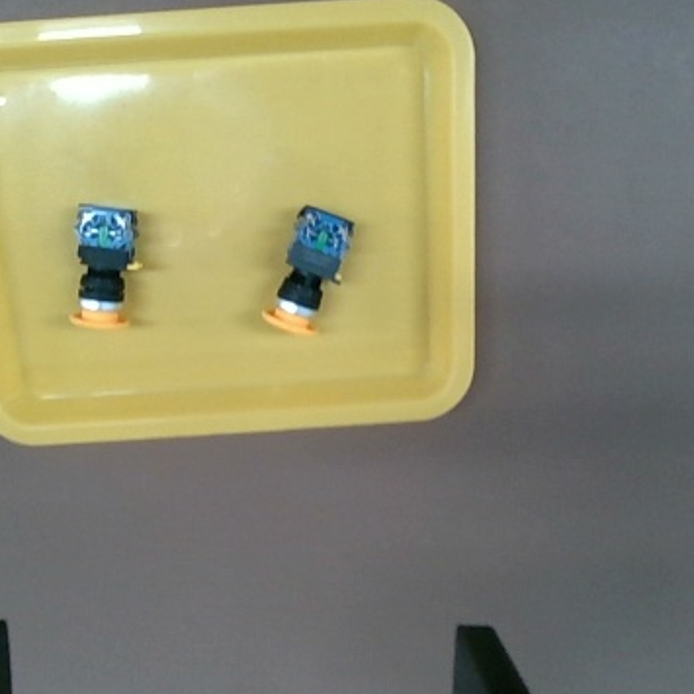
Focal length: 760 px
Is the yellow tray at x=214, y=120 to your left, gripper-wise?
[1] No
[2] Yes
[2]
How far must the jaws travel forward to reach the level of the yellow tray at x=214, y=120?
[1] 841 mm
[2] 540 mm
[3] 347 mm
[3]
